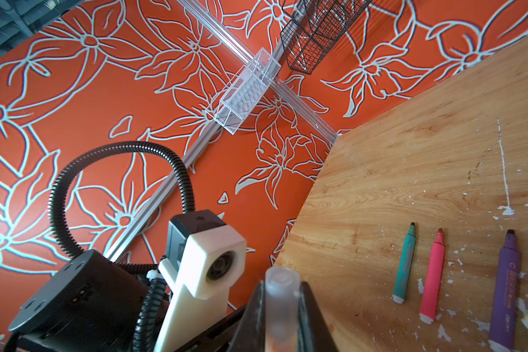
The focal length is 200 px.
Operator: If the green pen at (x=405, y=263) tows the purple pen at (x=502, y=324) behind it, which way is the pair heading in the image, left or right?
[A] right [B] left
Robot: B
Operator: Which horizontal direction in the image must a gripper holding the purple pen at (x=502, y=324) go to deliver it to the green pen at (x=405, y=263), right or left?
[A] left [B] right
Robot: A
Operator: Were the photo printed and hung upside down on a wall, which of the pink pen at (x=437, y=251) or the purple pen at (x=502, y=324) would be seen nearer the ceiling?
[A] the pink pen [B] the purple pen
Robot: B
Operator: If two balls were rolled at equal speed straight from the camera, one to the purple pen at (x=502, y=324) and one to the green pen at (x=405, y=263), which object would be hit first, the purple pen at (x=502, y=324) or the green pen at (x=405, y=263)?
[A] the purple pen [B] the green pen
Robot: A
